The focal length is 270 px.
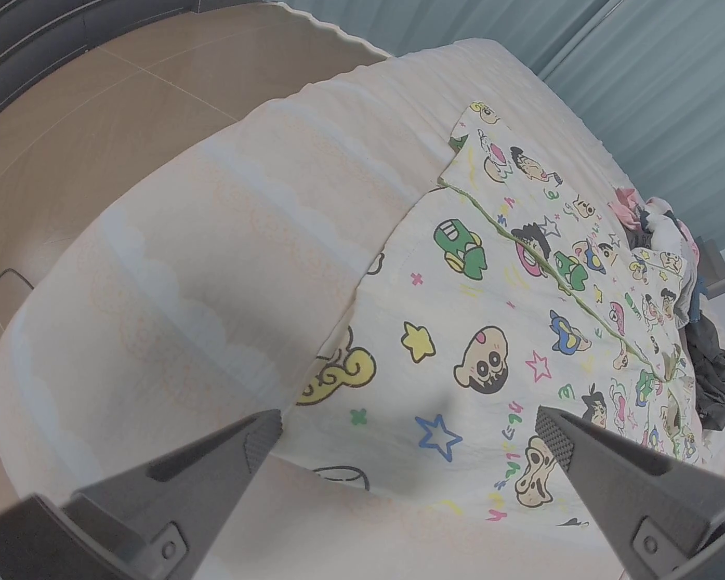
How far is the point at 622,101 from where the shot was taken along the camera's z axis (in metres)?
0.72

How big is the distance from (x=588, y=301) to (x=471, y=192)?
16.8 cm

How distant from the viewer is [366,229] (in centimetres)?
15.7

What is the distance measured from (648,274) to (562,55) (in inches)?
46.66

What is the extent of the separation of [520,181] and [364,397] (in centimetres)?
28.5

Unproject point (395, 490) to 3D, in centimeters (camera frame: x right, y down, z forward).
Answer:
(1.1, 8.7, 10.0)

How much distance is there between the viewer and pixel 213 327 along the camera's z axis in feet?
0.36

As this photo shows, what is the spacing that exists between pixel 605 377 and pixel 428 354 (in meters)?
0.21

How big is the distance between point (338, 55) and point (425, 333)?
4.925 ft

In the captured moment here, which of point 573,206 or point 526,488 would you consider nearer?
point 526,488

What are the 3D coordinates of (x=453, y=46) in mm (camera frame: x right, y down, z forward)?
(197, -590, 478)

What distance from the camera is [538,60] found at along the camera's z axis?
0.83m

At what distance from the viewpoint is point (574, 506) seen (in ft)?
0.39

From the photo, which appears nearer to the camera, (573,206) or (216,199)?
(216,199)

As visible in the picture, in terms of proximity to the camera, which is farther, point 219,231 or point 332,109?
point 332,109

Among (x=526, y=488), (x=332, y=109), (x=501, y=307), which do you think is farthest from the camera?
(x=332, y=109)

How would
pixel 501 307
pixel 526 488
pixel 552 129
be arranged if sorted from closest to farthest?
pixel 526 488 → pixel 501 307 → pixel 552 129

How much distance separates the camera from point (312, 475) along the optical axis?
0.313 feet

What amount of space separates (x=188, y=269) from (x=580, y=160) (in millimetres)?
712

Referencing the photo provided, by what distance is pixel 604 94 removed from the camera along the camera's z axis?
0.76 meters

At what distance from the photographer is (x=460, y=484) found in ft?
0.36

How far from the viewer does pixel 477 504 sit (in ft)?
0.35

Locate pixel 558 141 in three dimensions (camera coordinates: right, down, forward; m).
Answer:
(0.406, -0.319, 0.428)
